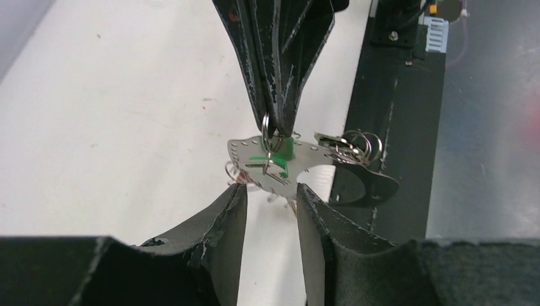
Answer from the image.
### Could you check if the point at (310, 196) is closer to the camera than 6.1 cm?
Nope

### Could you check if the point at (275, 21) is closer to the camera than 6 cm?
Nope

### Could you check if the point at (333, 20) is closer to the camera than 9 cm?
Nope

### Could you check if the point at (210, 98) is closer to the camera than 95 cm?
Yep

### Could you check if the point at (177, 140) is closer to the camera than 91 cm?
Yep

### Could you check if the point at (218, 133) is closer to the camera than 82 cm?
Yep

